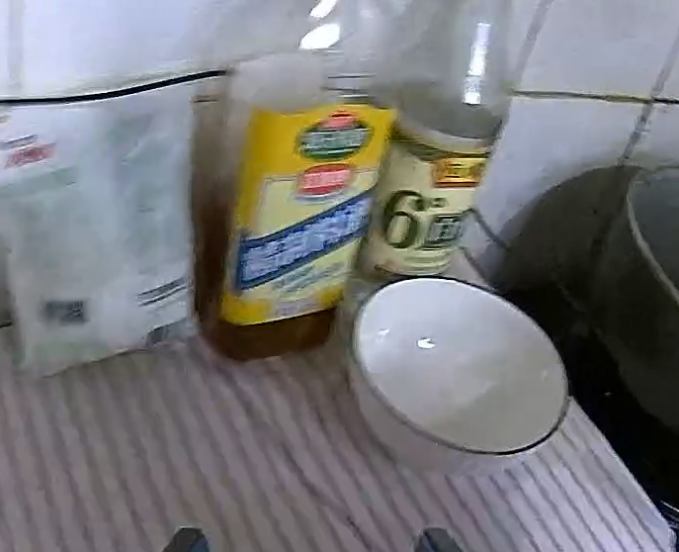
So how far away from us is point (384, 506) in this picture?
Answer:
About 38.2 centimeters
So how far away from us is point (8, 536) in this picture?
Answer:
About 31.6 centimeters
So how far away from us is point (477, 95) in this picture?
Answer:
About 37.8 centimeters
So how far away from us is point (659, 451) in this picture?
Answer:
About 43.3 centimeters
